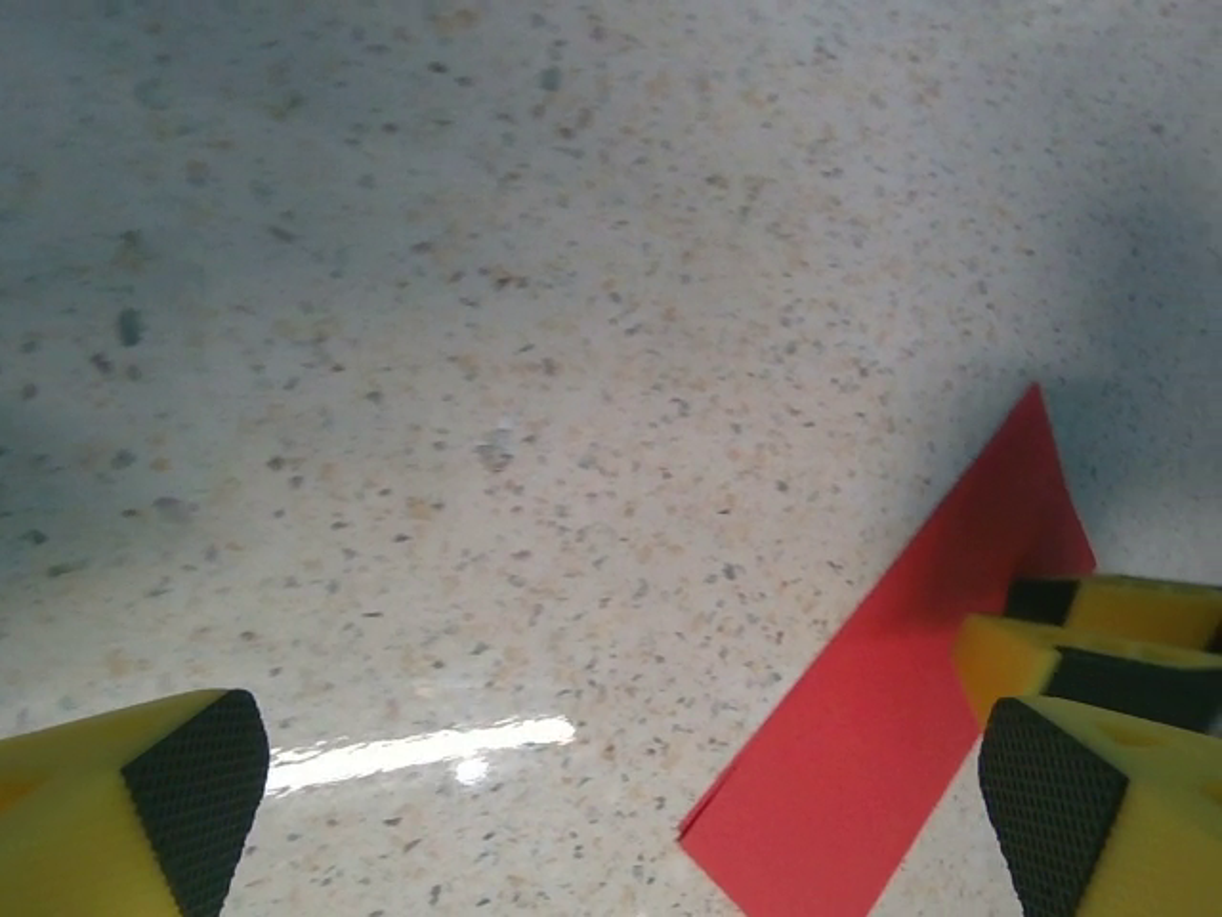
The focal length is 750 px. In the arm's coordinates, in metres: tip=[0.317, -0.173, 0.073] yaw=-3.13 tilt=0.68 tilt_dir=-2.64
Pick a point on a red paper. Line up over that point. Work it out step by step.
Red paper: at (812, 816)
Going straight down, the gripper lands at: (435, 590)
Offset right in the picture ≈ 0.115 m
Offset up in the picture ≈ -0.095 m
Picture right, in the arm's axes = (cos(yaw), sin(yaw)) = (cos(-3.13), sin(-3.13)) = (-1.000, -0.012)
Picture up, in the arm's axes = (-sin(yaw), cos(yaw)) = (0.012, -1.000)
Move = offset right × picture right + offset up × picture up = 0.115 × (-1.000, -0.012) + (-0.095) × (0.012, -1.000) = (-0.116, 0.094) m
New position = tip + move = (0.317, -0.173) + (-0.116, 0.094) = (0.201, -0.079) m
Length of the move = √((-0.116)² + 0.094²) = 0.149 m
Lined up before the move (within 0.02 m)? 0.149 ≥ 0.02, so no
